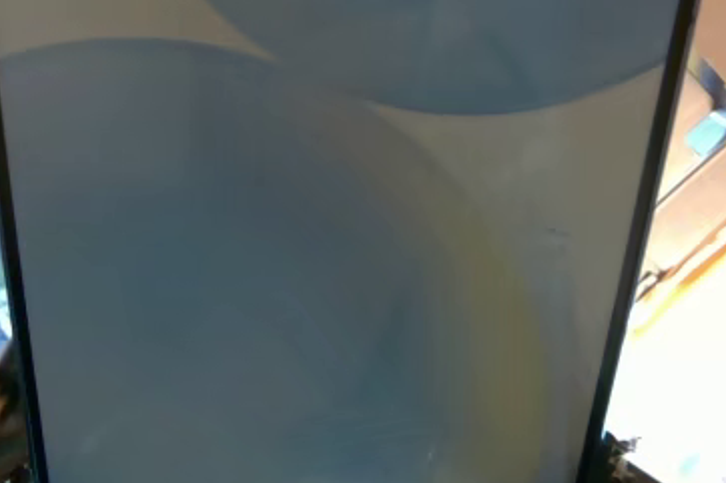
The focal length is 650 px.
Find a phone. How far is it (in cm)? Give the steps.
Position in the image: (329, 91)
Opposite edges: (5, 252), (640, 252)
Span in the image = 640 - 5 = 635 px
Actual span ~ 7.7 cm
Depth = focal length * actual span / span in the image = 650 * 7.7 / 635 = 7.9 cm
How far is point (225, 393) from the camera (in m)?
0.086
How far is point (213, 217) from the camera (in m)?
0.078
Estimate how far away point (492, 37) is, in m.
0.069
